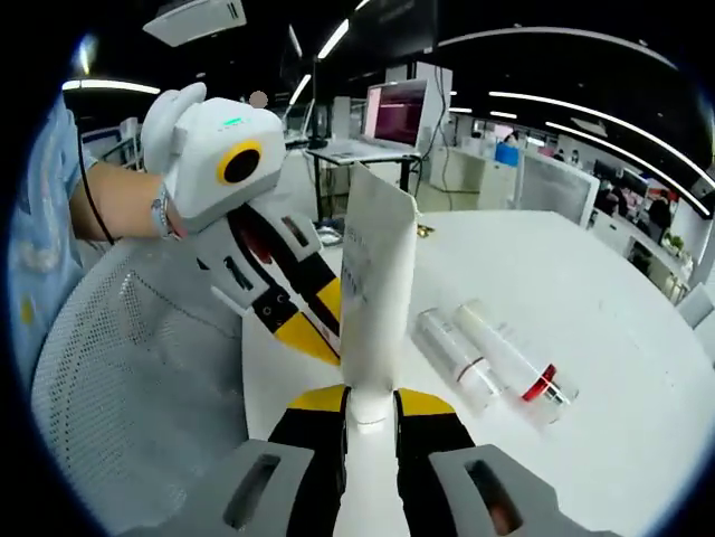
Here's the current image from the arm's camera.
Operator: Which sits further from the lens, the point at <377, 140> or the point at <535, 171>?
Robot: The point at <535, 171>, by depth.
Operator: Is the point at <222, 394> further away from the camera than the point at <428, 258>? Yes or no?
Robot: no
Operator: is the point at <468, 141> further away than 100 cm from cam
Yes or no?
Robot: yes
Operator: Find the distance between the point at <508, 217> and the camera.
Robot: Approximately 62.6 cm.
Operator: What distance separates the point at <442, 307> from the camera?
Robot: The depth is 29.7 cm.
